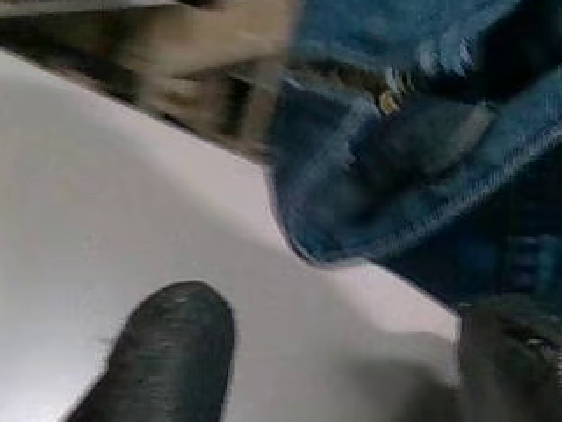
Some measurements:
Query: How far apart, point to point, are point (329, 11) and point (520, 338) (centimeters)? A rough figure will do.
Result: That's roughly 21 cm.
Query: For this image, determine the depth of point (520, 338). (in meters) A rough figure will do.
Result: It's roughly 0.08 m from the lens.
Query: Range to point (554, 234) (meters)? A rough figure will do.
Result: About 0.24 m.
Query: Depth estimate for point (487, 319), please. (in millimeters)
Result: Estimated at 87 mm.
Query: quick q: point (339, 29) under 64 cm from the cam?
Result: yes
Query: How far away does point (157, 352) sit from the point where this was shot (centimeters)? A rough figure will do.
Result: About 8 cm.
